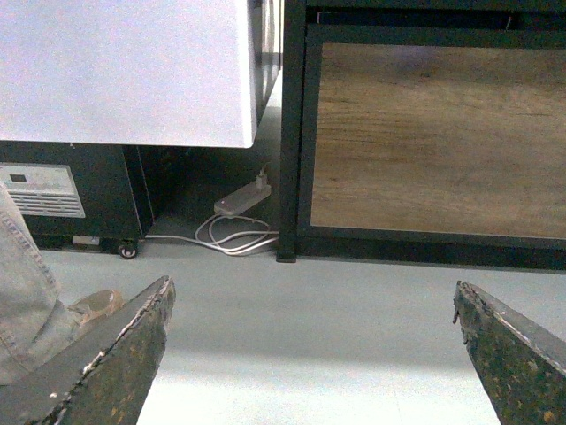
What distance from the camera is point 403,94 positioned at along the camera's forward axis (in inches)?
26.30

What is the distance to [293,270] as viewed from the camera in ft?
2.923

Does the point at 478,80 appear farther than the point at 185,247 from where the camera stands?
No

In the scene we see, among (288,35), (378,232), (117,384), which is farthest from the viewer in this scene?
(378,232)

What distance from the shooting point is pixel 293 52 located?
0.633m

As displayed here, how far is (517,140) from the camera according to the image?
2.304 ft

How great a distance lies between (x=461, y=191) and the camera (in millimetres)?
770

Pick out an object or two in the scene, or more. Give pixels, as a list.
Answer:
- power strip [240, 202]

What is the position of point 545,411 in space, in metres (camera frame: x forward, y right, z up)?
(0.070, 0.052, -0.039)

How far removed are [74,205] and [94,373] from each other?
3.029 ft

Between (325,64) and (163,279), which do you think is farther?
(325,64)

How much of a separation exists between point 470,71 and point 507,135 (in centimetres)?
15.8

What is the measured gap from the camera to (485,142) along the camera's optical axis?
70.7cm

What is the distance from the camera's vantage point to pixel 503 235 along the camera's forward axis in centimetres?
83.1

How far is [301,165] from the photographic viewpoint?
2.466 ft

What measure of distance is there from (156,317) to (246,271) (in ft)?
2.675

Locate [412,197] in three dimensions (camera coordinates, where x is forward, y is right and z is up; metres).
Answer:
(0.786, 0.290, 0.043)

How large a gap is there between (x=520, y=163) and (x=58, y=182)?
1.024m
